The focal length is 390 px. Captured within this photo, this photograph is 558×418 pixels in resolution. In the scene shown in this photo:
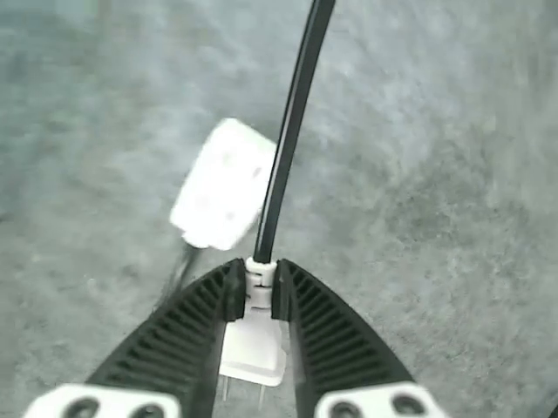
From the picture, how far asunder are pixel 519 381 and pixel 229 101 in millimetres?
211

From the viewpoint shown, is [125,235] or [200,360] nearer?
[200,360]

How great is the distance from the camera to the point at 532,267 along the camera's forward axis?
7.68 inches

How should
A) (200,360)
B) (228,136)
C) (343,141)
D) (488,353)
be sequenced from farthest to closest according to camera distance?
1. (488,353)
2. (343,141)
3. (228,136)
4. (200,360)

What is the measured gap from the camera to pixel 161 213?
7.14 inches

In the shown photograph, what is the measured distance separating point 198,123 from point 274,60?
4.2cm

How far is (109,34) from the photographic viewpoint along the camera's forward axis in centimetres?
15.9

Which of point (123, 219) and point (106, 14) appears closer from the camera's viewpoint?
point (106, 14)

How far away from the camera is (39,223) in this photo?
0.593 feet

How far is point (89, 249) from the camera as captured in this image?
0.185 metres

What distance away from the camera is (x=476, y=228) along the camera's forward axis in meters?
0.188

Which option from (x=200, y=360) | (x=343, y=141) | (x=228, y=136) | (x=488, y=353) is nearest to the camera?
(x=200, y=360)

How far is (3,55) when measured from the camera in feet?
0.523

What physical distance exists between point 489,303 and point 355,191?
93 millimetres

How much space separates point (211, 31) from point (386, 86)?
3.00 inches

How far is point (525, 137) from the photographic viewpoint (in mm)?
177

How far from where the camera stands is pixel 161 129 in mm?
171

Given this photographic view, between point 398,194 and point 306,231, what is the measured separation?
4.6cm

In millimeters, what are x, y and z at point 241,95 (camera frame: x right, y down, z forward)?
(-19, -49, 167)

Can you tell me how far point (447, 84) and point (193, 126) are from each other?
111mm

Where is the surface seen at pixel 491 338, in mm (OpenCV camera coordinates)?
(106, 67, 206)

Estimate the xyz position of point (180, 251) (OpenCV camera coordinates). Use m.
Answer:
(-0.051, 0.020, 0.187)

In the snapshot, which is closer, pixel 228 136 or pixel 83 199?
pixel 228 136
